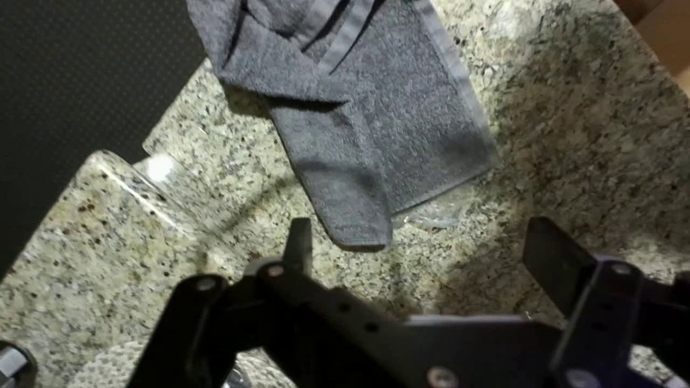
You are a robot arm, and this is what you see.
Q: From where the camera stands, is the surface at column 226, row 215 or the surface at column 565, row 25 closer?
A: surface at column 565, row 25
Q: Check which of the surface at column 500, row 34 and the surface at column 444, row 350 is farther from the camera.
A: surface at column 500, row 34
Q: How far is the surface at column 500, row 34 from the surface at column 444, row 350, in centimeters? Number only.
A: 43.4
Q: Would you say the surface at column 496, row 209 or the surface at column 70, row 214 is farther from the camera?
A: surface at column 496, row 209
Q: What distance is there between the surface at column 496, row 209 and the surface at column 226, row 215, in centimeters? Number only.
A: 34.5
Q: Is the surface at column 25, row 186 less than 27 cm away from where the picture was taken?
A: Nope
